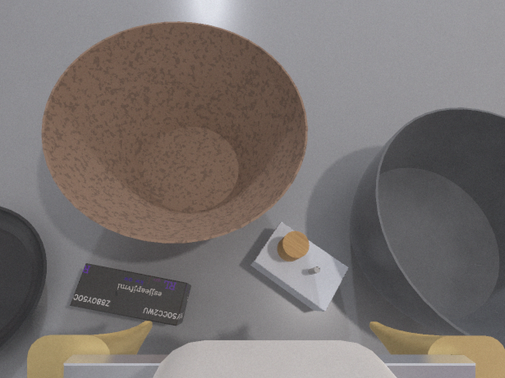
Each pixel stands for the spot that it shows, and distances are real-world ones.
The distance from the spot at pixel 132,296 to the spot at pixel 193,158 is 152 mm.
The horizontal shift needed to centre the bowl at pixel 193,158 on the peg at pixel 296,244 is 133 mm.
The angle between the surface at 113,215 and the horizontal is 64 deg.
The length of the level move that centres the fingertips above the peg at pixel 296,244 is 69 mm.
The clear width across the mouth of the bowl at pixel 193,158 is 198 mm.
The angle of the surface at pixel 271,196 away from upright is 23 deg.
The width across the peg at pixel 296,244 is 23 mm.
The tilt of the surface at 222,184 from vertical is 90 deg.
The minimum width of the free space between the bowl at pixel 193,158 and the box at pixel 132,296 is 38 mm.
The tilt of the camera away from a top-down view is 23 deg.
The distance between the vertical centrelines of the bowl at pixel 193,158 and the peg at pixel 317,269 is 160 mm.
